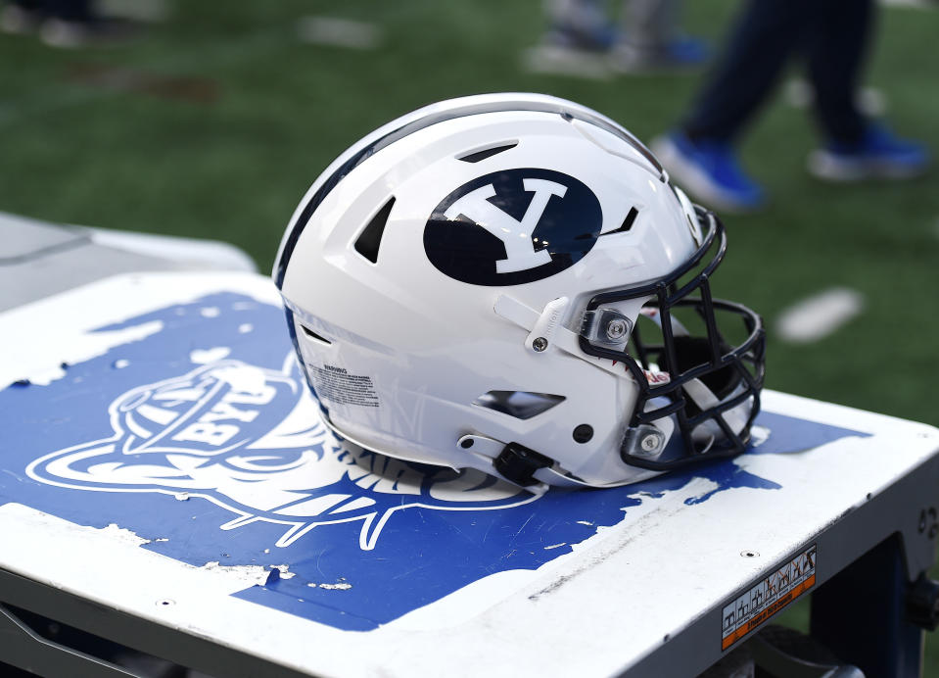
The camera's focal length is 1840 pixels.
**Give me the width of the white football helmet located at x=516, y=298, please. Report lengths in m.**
roughly 0.248 metres

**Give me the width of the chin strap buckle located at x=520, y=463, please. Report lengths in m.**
roughly 0.025 metres

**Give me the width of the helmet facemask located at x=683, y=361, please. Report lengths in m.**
roughly 0.169 metres

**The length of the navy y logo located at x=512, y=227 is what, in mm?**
roughly 115 millimetres

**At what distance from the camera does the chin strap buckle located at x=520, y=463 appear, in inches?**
roughly 47.6 inches

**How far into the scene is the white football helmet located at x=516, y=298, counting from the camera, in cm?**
roughly 117.5 centimetres

